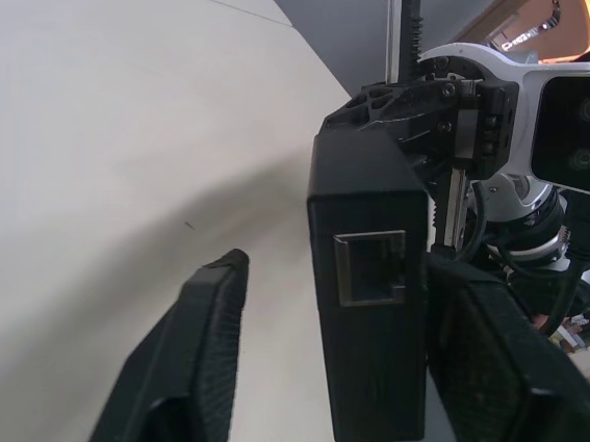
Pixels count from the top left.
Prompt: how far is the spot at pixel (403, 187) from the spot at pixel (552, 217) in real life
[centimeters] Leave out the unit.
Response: 26

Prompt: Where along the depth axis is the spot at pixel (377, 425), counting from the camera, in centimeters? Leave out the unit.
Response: 9

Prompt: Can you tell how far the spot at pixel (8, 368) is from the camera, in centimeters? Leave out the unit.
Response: 13

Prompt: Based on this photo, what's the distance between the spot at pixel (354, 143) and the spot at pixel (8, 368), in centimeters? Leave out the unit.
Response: 13

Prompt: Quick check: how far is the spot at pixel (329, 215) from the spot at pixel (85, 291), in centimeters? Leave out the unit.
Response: 13

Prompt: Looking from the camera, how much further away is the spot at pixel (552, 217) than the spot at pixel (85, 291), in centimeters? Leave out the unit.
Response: 12

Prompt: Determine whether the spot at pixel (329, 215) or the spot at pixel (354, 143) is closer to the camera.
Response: spot at pixel (329, 215)

